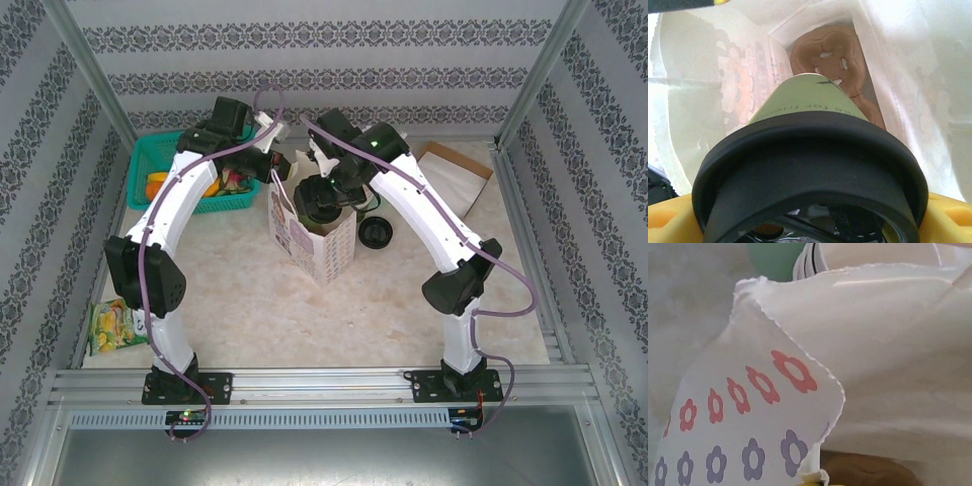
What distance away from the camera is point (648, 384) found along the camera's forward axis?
0.324m

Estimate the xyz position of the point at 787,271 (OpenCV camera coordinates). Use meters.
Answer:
(-0.020, -0.085, 0.360)

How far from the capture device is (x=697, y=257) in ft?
1.208

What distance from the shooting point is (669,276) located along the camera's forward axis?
35.4 centimetres

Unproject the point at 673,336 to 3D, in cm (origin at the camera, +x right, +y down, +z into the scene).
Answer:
(-11.7, -2.4, 34.1)

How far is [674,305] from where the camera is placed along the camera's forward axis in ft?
1.145

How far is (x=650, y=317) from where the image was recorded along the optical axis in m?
0.339

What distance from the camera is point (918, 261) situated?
0.272m

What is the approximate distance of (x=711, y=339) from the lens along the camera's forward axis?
0.354 meters

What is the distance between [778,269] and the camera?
1.200ft

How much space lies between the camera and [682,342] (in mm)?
343

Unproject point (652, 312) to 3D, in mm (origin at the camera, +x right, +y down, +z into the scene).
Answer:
(-135, -45, 341)
